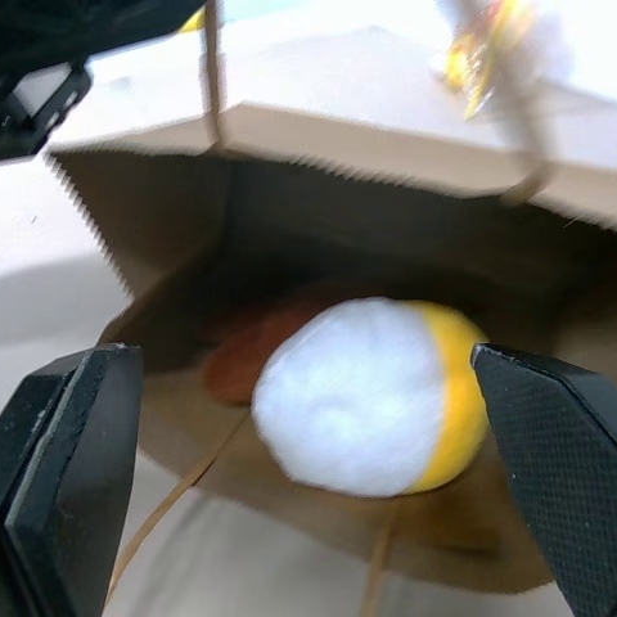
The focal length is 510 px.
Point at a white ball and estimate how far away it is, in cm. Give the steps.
Pixel: (348, 397)
Edges: (348, 301), (348, 492)
Size in pixels = 492 − 301 = 191 px
Real size ≈ 6.3 cm
Distance = focal length × real size ÷ size in pixels = 510 × 6.3 ÷ 191 = 16.8 cm
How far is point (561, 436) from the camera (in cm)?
7.2
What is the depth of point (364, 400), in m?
0.153
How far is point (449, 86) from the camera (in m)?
0.499
